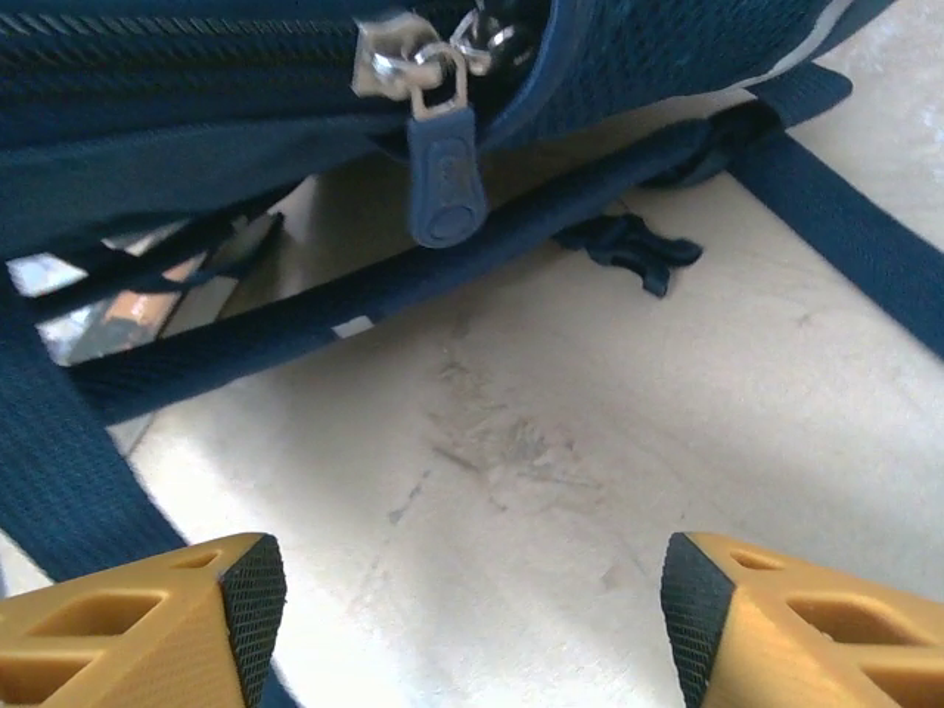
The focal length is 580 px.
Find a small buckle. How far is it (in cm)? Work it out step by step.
Position in the image: (637, 248)
Edge pixels: (616, 265), (641, 218)
Apparent size = √((641 - 616)² + (265 - 218)²) = 53 px
Actual size ≈ 2.3 cm
Depth = focal length · actual size / apparent size = 580 · 2.3 / 53 = 25.2 cm
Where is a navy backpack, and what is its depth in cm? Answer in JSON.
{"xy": [207, 89], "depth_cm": 10.7}
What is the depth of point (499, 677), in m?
0.180
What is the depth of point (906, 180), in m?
0.200
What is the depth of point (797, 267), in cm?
20.3
